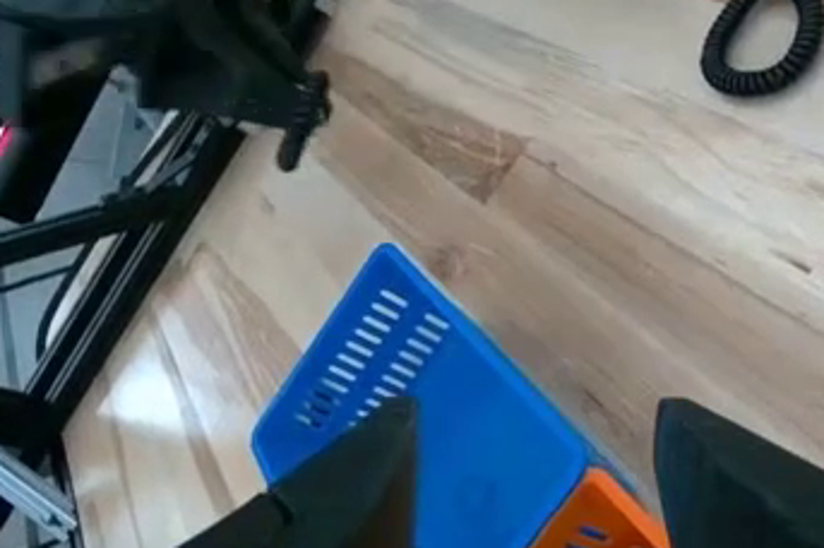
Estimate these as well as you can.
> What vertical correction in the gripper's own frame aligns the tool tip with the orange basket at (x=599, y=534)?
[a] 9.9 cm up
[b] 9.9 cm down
b
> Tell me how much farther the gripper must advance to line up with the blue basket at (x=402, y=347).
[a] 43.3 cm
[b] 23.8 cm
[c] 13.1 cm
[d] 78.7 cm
b
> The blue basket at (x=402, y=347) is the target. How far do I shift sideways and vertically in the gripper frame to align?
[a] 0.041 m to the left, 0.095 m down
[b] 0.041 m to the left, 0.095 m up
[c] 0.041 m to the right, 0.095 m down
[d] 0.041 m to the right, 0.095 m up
a
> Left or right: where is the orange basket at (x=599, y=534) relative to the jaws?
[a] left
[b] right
b
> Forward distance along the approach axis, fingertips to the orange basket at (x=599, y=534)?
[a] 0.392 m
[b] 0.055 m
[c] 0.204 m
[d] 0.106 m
d
